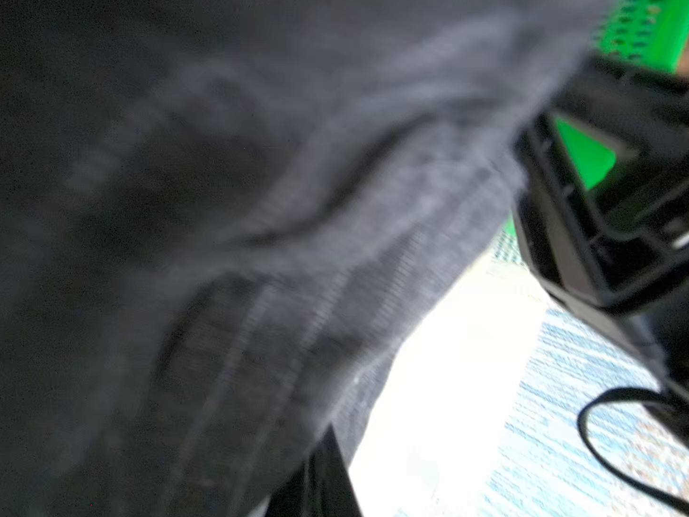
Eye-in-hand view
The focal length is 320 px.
Question: Could you work out the distance between the spot at pixel (x=580, y=391) and the spot at pixel (x=674, y=449)? (Unit: cm)
Answer: The actual distance between the spot at pixel (x=580, y=391) and the spot at pixel (x=674, y=449) is close to 10.6 cm.

Question: How much greater is the camera distance to the spot at pixel (x=416, y=454) than to the spot at pixel (x=296, y=484)? (Unit: cm)
Answer: The distance from the camera to the spot at pixel (x=416, y=454) minus the distance to the spot at pixel (x=296, y=484) comes out to 48.6 cm.

Question: Which object has the greater depth, the spot at pixel (x=484, y=350) or the spot at pixel (x=668, y=208)?
Answer: Measured from the camera, the farther of the spot at pixel (x=484, y=350) and the spot at pixel (x=668, y=208) is the spot at pixel (x=484, y=350).

Question: Depth order question: does the spot at pixel (x=674, y=449) come after the spot at pixel (x=688, y=287) going away from the camera? Reply YES or NO.
Answer: YES

Question: For this image, determine the depth of the spot at pixel (x=580, y=391). (Unit: cm)
Answer: From the lens, the spot at pixel (x=580, y=391) is about 53.9 cm away.

Question: What's the spatial distance between the spot at pixel (x=296, y=484) and the spot at pixel (x=484, y=350)? (Unit: cm)
Answer: Between the spot at pixel (x=296, y=484) and the spot at pixel (x=484, y=350), the distance is 60.4 cm.

Question: The spot at pixel (x=668, y=208) and the spot at pixel (x=688, y=287): distance? (Unit: cm)
Answer: Straight-line distance, the spot at pixel (x=668, y=208) to the spot at pixel (x=688, y=287): 2.3 cm.

